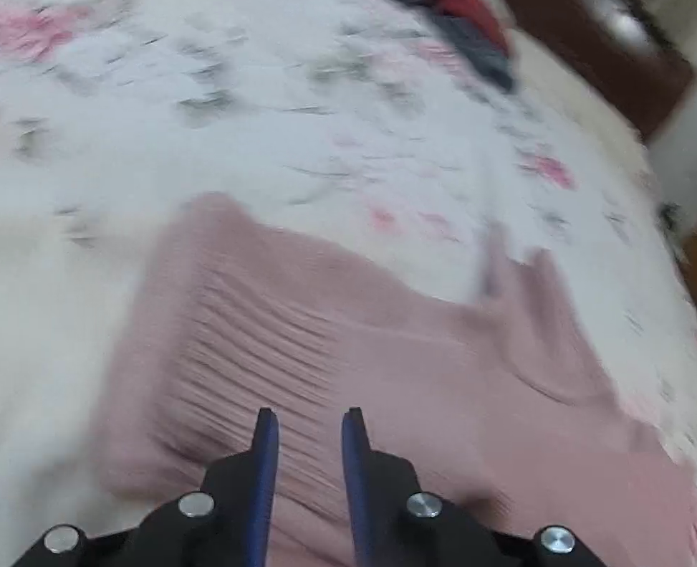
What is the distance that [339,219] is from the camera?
28.7cm

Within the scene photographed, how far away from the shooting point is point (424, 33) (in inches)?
27.52

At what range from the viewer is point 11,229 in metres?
0.15

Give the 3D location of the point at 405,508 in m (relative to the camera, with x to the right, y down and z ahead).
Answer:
(0.012, 0.043, 0.076)

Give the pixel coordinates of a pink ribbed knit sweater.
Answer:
[342, 348]

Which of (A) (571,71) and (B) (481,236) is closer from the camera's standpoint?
(B) (481,236)

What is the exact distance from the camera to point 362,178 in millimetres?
333

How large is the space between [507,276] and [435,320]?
135mm

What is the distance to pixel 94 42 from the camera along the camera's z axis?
0.845 ft

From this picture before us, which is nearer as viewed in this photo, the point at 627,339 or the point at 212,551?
the point at 212,551

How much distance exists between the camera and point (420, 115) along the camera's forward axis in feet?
1.57

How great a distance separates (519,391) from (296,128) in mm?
258

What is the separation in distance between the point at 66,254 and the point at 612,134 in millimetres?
1475

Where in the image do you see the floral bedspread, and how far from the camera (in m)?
(54, 82), 0.212 m

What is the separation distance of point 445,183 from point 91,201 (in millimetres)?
325

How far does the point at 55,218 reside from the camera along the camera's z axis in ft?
0.55

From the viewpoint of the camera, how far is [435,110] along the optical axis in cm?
51.5

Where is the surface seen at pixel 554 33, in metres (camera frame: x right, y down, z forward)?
(0.728, -0.873, 1.227)

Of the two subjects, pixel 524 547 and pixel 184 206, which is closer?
pixel 524 547
